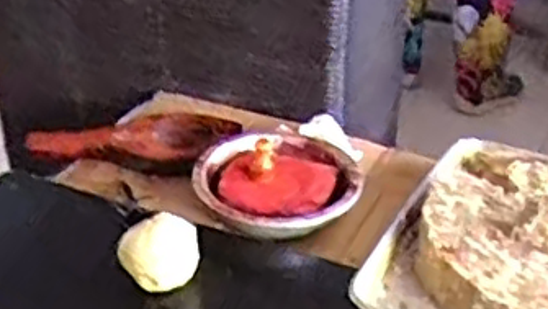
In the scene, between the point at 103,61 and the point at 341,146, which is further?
the point at 103,61

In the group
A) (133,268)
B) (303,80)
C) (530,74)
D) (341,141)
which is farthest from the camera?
(530,74)

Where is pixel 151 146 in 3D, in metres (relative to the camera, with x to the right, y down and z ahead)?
(-0.153, -0.010, 1.155)

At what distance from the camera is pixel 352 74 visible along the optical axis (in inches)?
50.87

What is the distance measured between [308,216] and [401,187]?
0.140 m

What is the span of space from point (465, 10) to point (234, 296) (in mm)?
1704

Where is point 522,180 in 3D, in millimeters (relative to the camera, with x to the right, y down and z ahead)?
(288, 30, 1066)

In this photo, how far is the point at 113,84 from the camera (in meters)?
1.360

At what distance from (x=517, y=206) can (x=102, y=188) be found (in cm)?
48.0

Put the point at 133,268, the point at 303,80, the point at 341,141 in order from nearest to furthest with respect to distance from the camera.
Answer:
the point at 133,268 < the point at 341,141 < the point at 303,80

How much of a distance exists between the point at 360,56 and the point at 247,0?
0.186 m

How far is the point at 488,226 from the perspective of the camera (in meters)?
0.945

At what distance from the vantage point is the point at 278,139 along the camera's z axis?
113.1 cm

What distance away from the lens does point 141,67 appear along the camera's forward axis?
52.23 inches

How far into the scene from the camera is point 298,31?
3.999 feet

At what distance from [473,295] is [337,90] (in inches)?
19.16

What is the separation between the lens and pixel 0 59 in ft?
4.737

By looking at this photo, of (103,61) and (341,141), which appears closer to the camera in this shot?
(341,141)

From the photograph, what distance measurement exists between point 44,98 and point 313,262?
659 millimetres

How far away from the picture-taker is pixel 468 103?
2.742 m

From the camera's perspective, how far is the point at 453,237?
0.912 metres

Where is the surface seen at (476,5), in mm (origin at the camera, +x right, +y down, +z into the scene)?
(537, -394, 2453)

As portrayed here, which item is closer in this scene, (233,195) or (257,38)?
(233,195)
